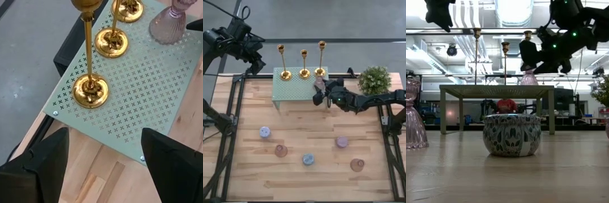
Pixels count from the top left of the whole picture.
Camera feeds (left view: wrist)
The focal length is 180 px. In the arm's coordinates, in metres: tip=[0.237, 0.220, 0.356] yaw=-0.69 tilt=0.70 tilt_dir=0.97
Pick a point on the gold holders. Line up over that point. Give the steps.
Gold holders: pixel (91, 91)
Spot straight below the gripper: (106, 160)
Offset right in the picture ≈ -0.023 m
Offset up in the picture ≈ 0.112 m
Picture right, in the arm's axes = (cos(yaw), sin(yaw)) = (cos(-0.69), sin(-0.69)) = (0.771, -0.637)
Picture up, in the arm's axes = (-sin(yaw), cos(yaw)) = (0.637, 0.771)
Move = offset right × picture right + offset up × picture up = -0.023 × (0.771, -0.637) + 0.112 × (0.637, 0.771) = (0.054, 0.101) m
Goal = tip + move = (0.237, 0.220) + (0.054, 0.101) = (0.291, 0.321) m
Distance to move = √(0.054² + 0.101²) = 0.115 m
Lined up to begin with (within 0.02 m)? 0.115 ≥ 0.02, so no
